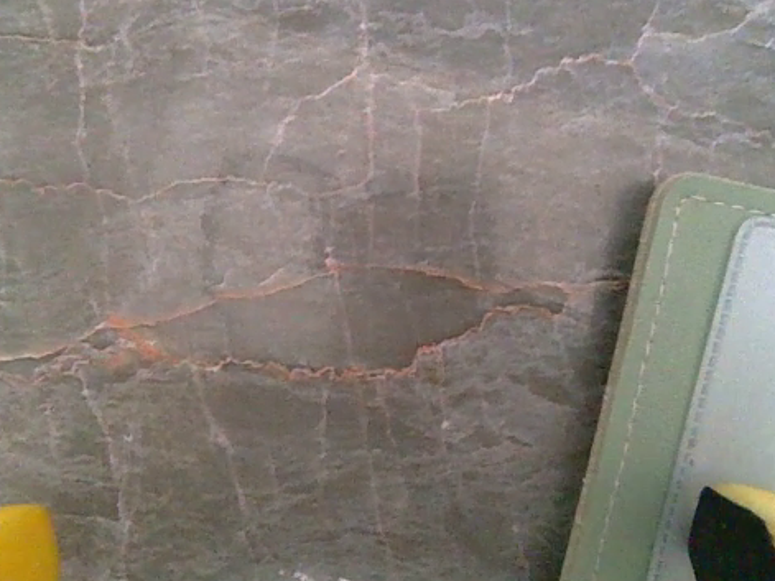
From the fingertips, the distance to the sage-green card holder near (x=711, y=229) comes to 6.8cm.
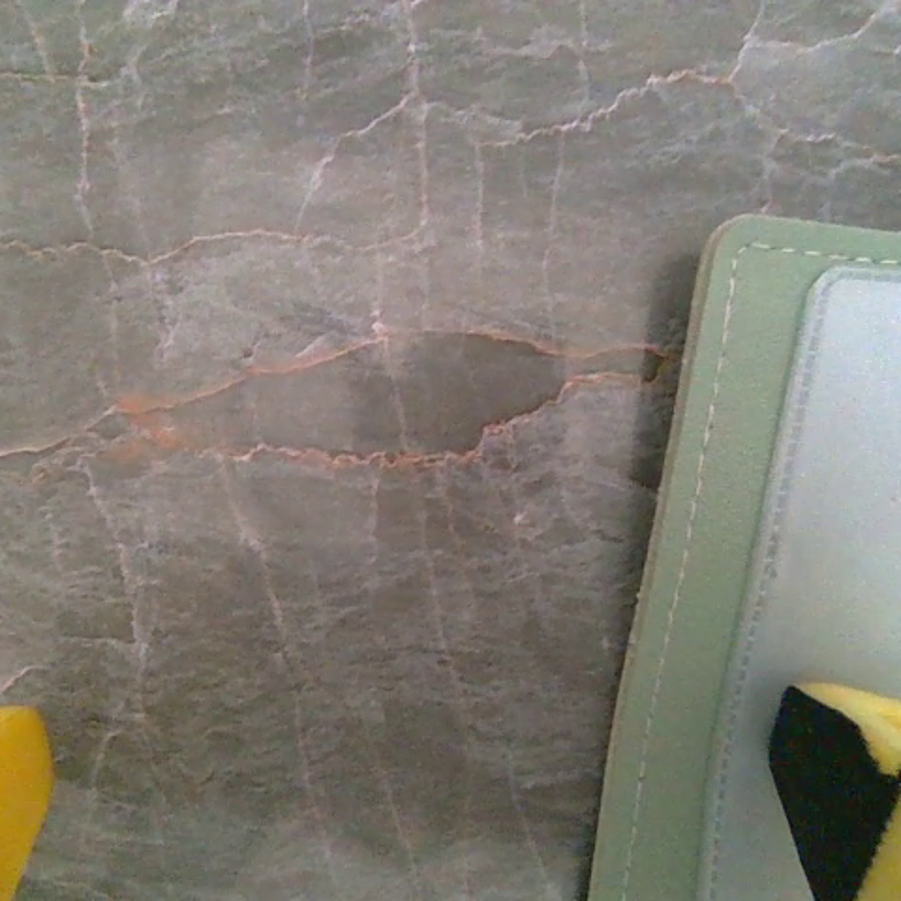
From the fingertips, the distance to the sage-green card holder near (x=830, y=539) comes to 5.8cm.
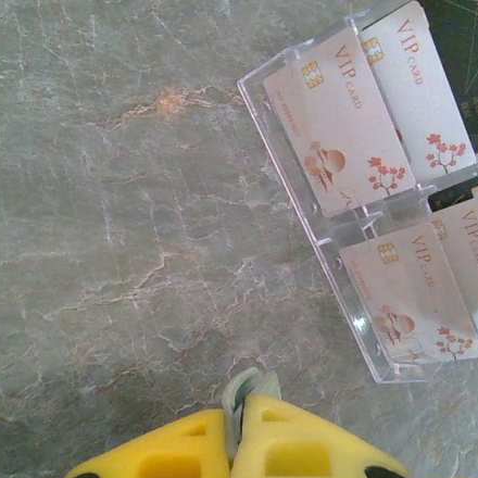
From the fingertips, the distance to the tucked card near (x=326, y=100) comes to 18.3cm.
